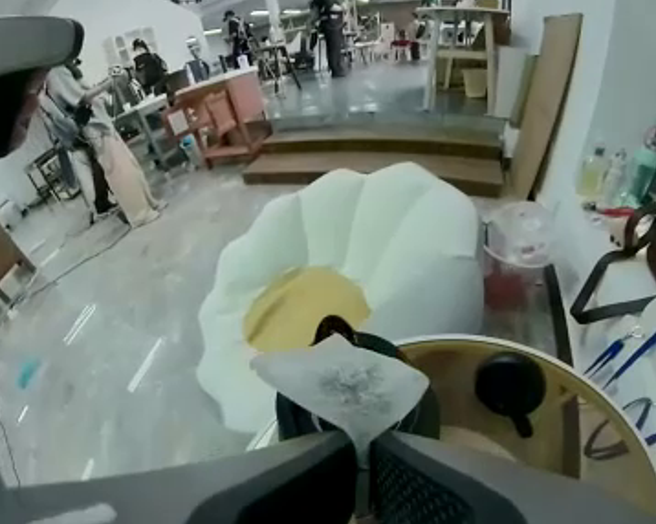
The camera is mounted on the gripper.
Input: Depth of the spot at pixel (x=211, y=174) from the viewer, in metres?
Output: ~2.5 m
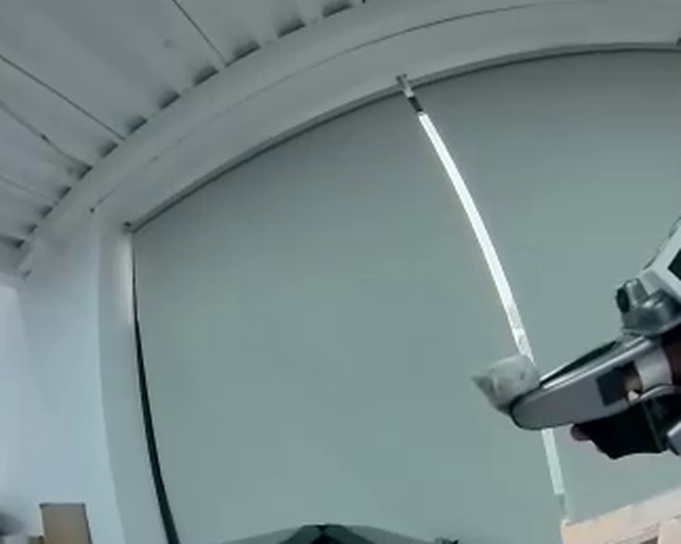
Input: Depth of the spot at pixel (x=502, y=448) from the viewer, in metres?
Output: ~0.9 m
